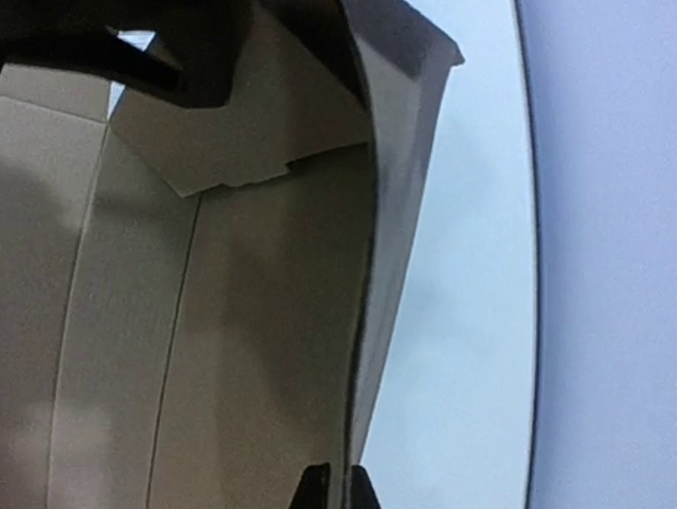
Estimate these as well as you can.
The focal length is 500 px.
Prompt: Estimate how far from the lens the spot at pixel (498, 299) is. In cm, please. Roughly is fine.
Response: 43 centimetres.

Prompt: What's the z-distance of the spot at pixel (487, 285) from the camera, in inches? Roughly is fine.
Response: 17 inches.

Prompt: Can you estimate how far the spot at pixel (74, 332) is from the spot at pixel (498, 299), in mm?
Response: 346 millimetres.

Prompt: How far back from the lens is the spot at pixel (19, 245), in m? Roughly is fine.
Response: 0.21 metres.

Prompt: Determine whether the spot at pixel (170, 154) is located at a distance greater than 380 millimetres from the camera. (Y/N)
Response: N.

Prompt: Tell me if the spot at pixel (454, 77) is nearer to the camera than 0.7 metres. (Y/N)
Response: Y.

